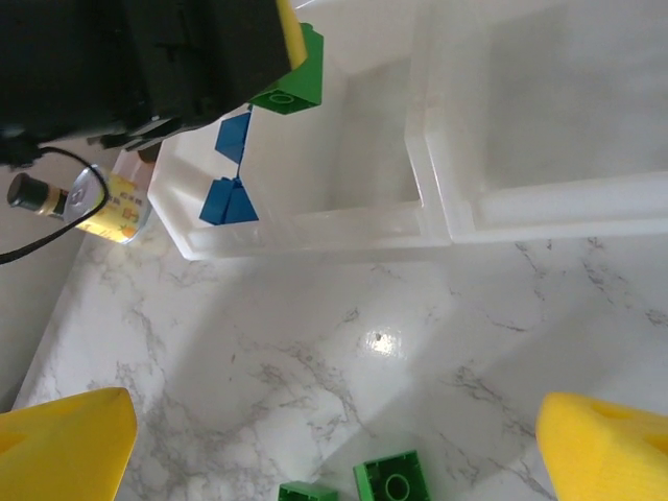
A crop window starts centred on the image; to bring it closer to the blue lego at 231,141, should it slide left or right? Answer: left
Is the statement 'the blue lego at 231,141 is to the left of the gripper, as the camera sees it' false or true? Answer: true
